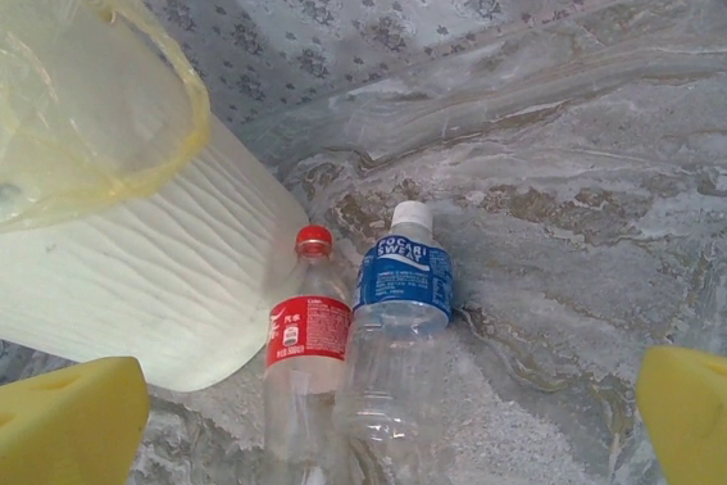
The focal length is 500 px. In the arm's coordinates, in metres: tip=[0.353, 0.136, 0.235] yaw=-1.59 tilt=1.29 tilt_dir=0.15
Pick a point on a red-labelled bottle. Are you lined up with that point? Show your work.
Red-labelled bottle: at (305, 340)
Where the gripper would land, going straight down: below the picture
Gap right in the picture ≈ -0.158 m
Gap up in the picture ≈ 0.126 m
Picture right, in the arm's axes = (cos(yaw), sin(yaw)) = (cos(-1.59), sin(-1.59)) = (-0.019, -1.000)
Picture up, in the arm's axes = (-sin(yaw), cos(yaw)) = (1.000, -0.019)
Move = gap right · picture right + gap up · picture up = -0.158 · (-0.019, -1.000) + 0.126 · (1.000, -0.019) = (0.129, 0.156) m
Goal = tip + move = (0.353, 0.136) + (0.129, 0.156) = (0.482, 0.292) m
Length of the move = √(0.129² + 0.156²) = 0.202 m
Lined up (within 0.02 m)? 0.202 ≥ 0.02, so no
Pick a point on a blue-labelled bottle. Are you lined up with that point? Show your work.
Blue-labelled bottle: at (401, 289)
Where the gripper would land, going straight down: below the picture
Gap right in the picture ≈ -0.084 m
Gap up in the picture ≈ 0.138 m
Picture right, in the arm's axes = (cos(yaw), sin(yaw)) = (cos(-1.59), sin(-1.59)) = (-0.019, -1.000)
Picture up, in the arm's axes = (-sin(yaw), cos(yaw)) = (1.000, -0.019)
Move = gap right · picture right + gap up · picture up = -0.084 · (-0.019, -1.000) + 0.138 · (1.000, -0.019) = (0.140, 0.081) m
Goal = tip + move = (0.353, 0.136) + (0.140, 0.081) = (0.493, 0.217) m
Length of the move = √(0.140² + 0.081²) = 0.162 m
Lined up (within 0.02 m)? 0.162 ≥ 0.02, so no
